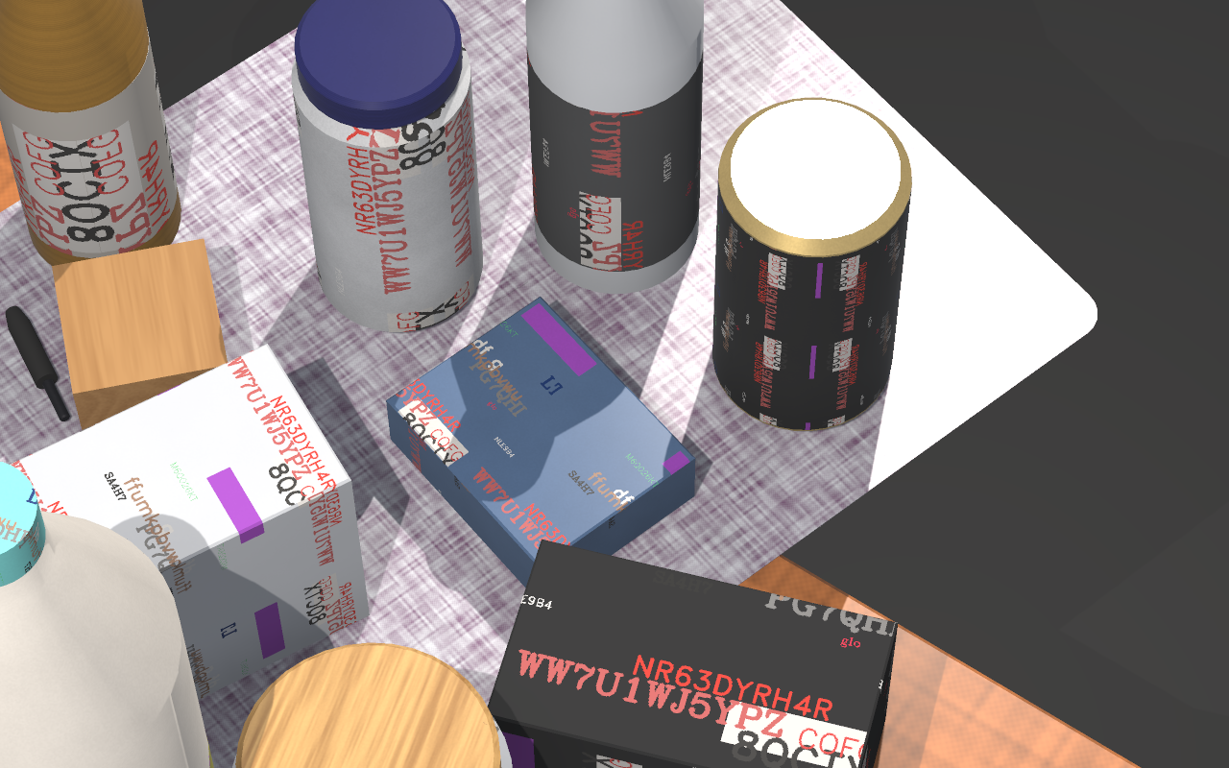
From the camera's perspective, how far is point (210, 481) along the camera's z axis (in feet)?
3.902

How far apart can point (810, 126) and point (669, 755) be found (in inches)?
8.86

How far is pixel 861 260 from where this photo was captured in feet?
3.995

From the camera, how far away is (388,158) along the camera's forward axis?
4.047 feet

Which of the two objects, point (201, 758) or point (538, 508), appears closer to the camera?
point (201, 758)

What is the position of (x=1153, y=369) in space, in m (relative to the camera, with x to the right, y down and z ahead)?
(0.318, -0.009, 2.123)

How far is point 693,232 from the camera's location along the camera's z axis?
52.87 inches

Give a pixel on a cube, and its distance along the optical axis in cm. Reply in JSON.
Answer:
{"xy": [136, 325], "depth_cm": 127.1}

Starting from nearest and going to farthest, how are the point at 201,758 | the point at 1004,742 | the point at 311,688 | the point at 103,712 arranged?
the point at 103,712, the point at 201,758, the point at 311,688, the point at 1004,742

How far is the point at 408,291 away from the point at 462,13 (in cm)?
15.6

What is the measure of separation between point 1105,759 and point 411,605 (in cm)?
24.9

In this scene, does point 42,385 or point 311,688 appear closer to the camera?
point 311,688

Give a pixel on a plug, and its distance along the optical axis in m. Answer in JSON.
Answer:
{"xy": [35, 358], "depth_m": 1.319}

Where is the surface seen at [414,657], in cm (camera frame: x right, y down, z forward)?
(-6.3, 8.6, 113.4)

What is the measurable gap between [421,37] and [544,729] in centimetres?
24.1

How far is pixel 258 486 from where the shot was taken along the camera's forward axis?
118.8 centimetres

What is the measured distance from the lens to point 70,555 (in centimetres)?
96.6

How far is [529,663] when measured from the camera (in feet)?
3.866

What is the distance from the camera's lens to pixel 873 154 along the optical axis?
1226 mm
